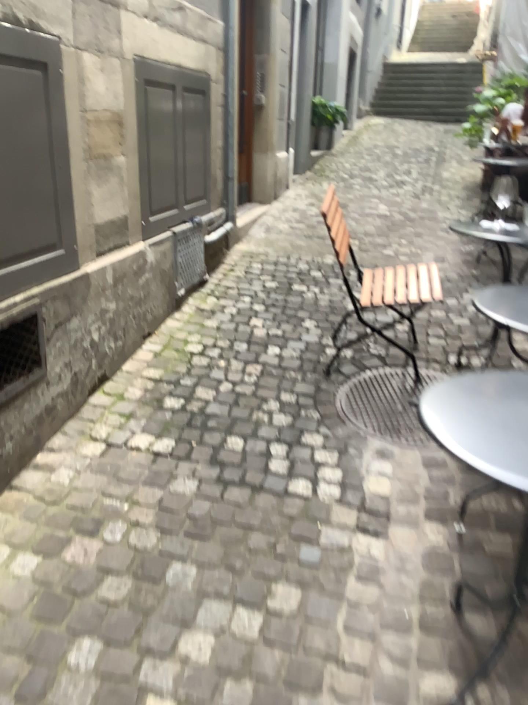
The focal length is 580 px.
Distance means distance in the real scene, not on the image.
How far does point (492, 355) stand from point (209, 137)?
2233 millimetres

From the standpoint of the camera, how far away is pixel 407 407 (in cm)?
274

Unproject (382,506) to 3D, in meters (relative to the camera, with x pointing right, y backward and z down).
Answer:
(0.44, -2.10, 0.59)

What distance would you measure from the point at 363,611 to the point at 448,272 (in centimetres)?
319

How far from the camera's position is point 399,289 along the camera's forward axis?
9.45 feet

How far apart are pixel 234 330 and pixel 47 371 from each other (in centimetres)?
132

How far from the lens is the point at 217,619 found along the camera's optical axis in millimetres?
1646

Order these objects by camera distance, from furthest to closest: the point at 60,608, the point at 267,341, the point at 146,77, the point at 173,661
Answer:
1. the point at 267,341
2. the point at 146,77
3. the point at 60,608
4. the point at 173,661

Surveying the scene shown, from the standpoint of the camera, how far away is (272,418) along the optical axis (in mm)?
2604

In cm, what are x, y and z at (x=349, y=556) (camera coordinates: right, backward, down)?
(28, -188, 69)

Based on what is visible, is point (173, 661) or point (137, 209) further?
point (137, 209)

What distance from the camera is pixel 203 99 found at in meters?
3.62

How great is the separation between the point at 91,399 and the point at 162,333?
0.73m

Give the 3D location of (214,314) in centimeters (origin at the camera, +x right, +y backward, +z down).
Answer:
(-30, -353, -19)

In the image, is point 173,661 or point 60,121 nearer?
point 173,661

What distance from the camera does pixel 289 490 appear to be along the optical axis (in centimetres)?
216

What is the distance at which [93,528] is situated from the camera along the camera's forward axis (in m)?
1.92

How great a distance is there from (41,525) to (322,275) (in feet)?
9.27

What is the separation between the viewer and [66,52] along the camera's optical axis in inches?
83.1

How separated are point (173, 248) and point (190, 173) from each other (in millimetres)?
525

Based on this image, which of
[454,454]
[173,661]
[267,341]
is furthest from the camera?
[267,341]

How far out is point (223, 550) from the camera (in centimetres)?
188

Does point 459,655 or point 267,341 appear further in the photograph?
point 267,341
